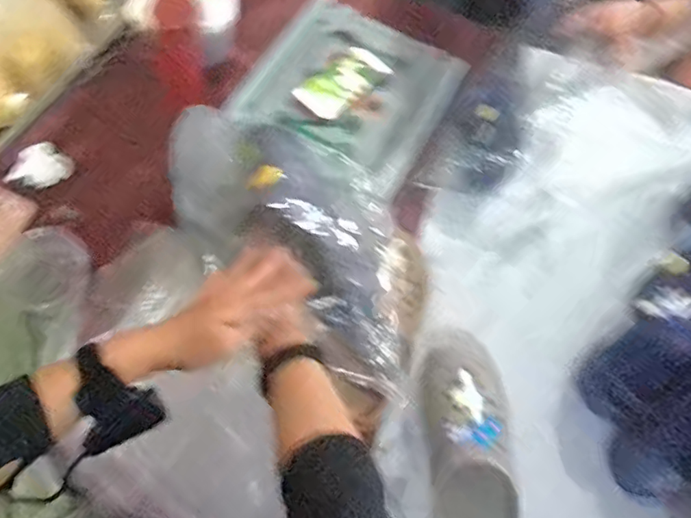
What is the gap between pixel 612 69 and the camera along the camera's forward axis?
3.295 ft

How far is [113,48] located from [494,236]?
0.685 meters

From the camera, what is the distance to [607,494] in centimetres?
76.1

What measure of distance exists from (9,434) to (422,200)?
0.639 m

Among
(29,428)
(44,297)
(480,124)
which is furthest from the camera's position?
(480,124)

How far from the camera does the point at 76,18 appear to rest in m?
0.897

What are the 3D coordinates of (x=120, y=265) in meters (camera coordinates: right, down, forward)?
(-0.324, 0.010, 0.745)

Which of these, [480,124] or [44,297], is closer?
[44,297]

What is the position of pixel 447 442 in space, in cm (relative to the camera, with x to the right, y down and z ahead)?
(11.9, 21.8, 67.5)

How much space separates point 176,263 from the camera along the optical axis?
75.6 cm

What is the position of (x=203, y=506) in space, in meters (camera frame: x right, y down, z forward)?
(-0.183, 0.313, 0.688)

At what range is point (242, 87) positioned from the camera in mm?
843

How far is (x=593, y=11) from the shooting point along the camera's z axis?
0.896 metres

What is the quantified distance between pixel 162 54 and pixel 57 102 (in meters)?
0.182

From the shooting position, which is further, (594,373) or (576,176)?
(576,176)

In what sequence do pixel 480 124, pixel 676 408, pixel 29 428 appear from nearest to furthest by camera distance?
pixel 29 428, pixel 676 408, pixel 480 124

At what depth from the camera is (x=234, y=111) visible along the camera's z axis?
815 mm

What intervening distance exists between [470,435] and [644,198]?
49.4 cm

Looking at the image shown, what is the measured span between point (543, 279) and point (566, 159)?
210 mm

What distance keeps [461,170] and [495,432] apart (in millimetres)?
383

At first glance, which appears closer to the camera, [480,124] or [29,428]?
[29,428]

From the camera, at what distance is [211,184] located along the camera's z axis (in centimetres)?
75.9

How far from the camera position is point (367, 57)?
857 mm
